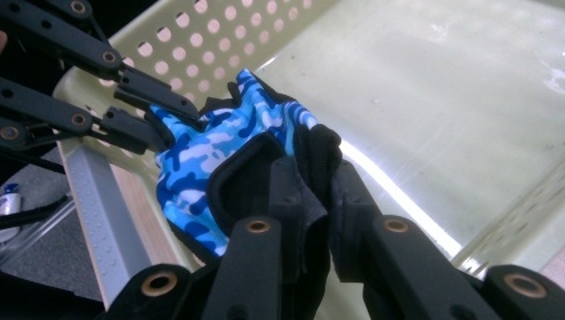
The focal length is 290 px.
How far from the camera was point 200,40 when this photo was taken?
19.8 centimetres

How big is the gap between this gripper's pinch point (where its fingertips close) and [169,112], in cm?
7.2

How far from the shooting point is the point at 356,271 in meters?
0.076

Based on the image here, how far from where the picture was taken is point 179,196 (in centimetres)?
9.3

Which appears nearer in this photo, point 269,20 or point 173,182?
point 173,182

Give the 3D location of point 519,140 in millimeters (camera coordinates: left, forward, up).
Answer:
(-127, 153, 10)

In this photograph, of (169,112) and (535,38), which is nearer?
(169,112)

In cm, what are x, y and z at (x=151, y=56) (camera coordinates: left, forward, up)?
(8.4, 18.5, 6.6)

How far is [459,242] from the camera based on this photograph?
5.53 inches

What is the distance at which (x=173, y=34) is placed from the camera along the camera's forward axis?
185 millimetres

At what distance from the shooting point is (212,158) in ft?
0.337

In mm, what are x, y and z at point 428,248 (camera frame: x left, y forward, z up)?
(-31, 60, -19)

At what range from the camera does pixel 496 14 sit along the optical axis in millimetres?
194

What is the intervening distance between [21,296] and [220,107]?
0.384 m

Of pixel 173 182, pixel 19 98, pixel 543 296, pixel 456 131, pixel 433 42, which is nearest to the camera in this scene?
pixel 543 296

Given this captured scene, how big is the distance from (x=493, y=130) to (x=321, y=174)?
12.9 centimetres

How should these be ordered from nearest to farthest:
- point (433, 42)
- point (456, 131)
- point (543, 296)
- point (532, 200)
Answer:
point (543, 296), point (532, 200), point (456, 131), point (433, 42)

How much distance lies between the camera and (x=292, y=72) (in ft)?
0.740

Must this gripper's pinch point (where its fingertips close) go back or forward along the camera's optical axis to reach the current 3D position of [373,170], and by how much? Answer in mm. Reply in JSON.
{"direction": "forward", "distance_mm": 58}

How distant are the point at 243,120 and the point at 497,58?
0.545ft

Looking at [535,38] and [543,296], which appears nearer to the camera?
[543,296]

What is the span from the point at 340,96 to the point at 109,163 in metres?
0.146

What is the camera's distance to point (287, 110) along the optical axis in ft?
0.355

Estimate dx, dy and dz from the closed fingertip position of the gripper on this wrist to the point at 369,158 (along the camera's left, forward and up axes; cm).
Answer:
(-4.4, 6.2, 0.8)

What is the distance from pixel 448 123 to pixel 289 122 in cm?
11.5

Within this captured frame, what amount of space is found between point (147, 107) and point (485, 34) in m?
0.214

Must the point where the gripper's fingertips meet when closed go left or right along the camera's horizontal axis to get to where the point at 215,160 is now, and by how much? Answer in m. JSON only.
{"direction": "left", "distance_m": 0.033}
